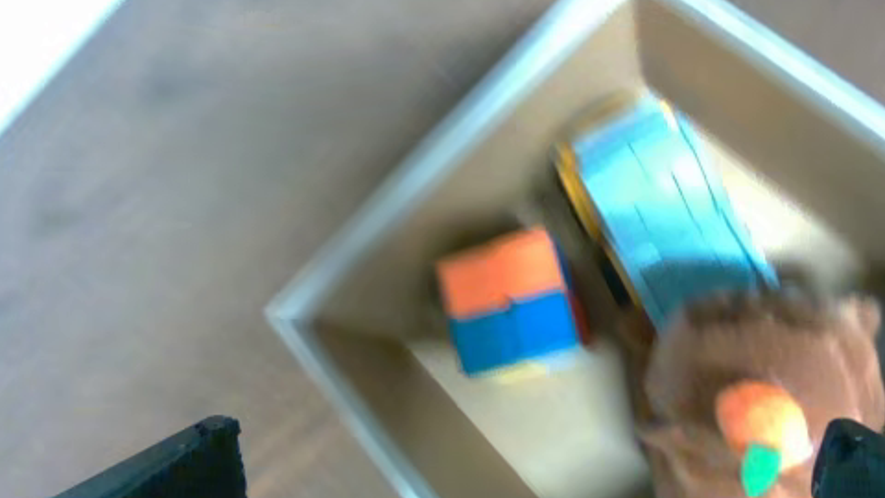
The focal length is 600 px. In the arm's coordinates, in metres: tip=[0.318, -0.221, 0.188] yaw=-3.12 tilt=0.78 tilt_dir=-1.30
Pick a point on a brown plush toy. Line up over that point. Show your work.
Brown plush toy: at (764, 367)
Spot straight below the gripper: (614, 431)
Gap right in the image ≈ 0.051 m
Gap up in the image ≈ 0.020 m
Image right, in the arm's axes = (cos(yaw), sin(yaw)) = (cos(-3.12), sin(-3.12)) = (-1.000, -0.022)
Image up, in the arm's axes = (-sin(yaw), cos(yaw)) = (0.022, -1.000)
Move = gap right × image right + gap up × image up = 0.051 × (-1.000, -0.022) + 0.020 × (0.022, -1.000) = (-0.051, -0.021) m
Goal = tip + move = (0.318, -0.221) + (-0.051, -0.021) = (0.267, -0.242) m
Length of the move = √((-0.051)² + (-0.021)²) = 0.055 m
Lined up already (within 0.02 m)? 0.055 ≥ 0.02, so no
